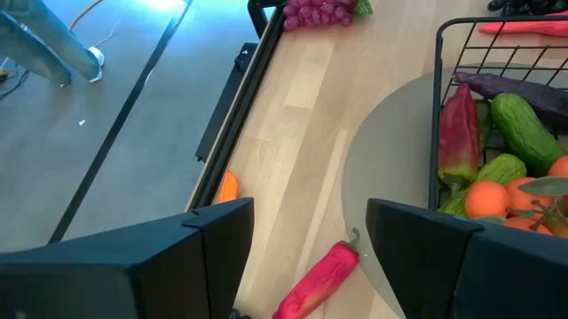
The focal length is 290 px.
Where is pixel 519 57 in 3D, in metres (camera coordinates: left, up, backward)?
(-0.326, 0.147, -0.397)

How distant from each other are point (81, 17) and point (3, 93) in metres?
0.794

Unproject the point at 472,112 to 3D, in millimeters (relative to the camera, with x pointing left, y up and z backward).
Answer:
(-210, 56, -321)

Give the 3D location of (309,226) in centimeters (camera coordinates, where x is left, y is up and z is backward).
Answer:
(-3.0, -8.3, -37.3)

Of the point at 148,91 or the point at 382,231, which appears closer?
the point at 382,231

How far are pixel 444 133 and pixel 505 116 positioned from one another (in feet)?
0.243

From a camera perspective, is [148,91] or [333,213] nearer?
[333,213]

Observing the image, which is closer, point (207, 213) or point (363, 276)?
point (207, 213)

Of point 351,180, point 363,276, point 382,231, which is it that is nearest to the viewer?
point 382,231

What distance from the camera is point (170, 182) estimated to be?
143.0cm

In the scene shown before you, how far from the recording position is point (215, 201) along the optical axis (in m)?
0.412

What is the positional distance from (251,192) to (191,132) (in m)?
1.223

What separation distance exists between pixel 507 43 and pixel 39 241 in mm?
2010

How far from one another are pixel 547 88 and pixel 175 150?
1.470m

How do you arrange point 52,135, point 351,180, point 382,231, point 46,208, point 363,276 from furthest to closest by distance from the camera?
point 52,135, point 46,208, point 351,180, point 363,276, point 382,231

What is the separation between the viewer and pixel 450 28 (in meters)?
0.441

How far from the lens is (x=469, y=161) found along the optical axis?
29.4 centimetres

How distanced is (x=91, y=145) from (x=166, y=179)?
0.605 m

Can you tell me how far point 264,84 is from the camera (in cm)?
47.9

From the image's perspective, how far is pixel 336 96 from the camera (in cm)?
44.0

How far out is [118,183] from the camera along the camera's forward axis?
4.936 feet

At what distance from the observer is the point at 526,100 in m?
0.326

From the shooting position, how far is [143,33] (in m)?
1.973
